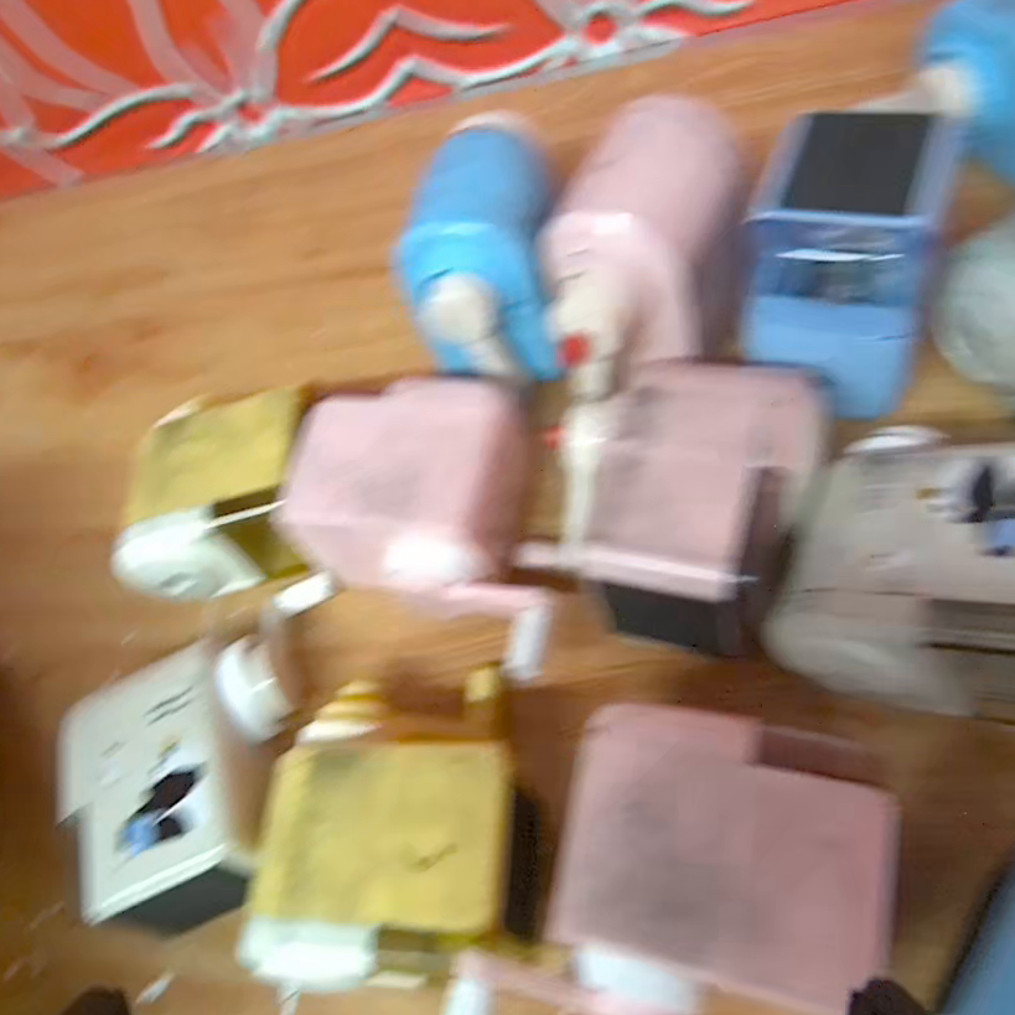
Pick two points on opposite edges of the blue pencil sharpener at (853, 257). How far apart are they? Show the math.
Actual span ≈ 5.5 cm
Endpoints: (750, 235), (925, 273)
Span in the image = √((925 − 750)² + (273 − 235)²) = 179 px
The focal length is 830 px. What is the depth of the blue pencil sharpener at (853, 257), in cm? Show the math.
Distance from the camera = focal length × actual span / span in the image = 830 × 5.5 / 179 = 25.5 cm
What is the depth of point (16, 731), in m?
0.366
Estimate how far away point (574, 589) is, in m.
0.316
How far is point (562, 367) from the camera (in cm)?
33.2
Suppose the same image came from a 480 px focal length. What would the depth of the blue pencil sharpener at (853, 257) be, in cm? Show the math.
Distance from the camera = focal length × actual span / span in the image = 480 × 5.5 / 179 = 14.7 cm
